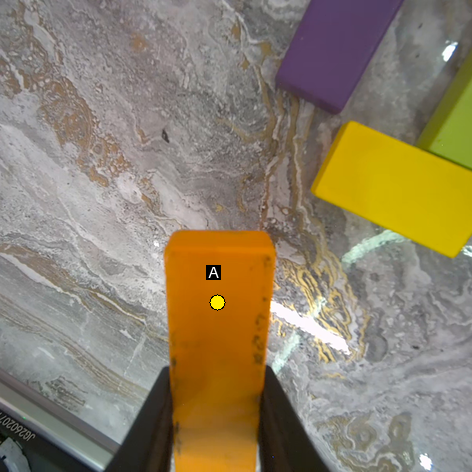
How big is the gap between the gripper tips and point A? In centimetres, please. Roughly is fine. 4cm.
